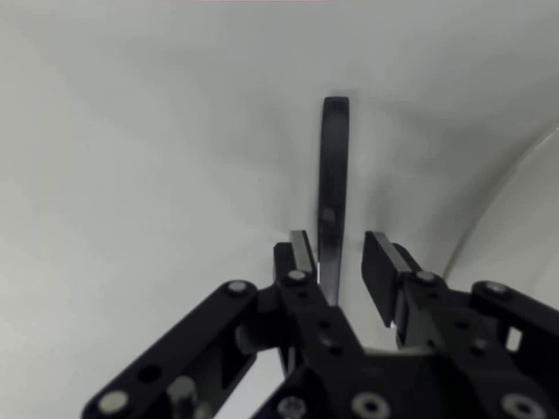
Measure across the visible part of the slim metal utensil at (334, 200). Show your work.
Physical size ≈ 1.2 cm
Edge pixels: (317, 199), (346, 201)
Apparent size = √((346 − 317)² + (201 − 199)²) = 29 px
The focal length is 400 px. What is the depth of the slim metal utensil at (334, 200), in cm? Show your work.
Depth = focal length × physical size / apparent size = 400 × 1.2 / 29 = 16.6 cm
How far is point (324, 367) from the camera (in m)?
0.081
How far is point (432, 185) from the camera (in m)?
0.167
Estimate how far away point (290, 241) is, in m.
0.157
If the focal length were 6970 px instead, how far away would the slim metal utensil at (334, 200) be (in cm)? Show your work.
Depth = focal length × physical size / apparent size = 6970 × 1.2 / 29 = 288.4 cm
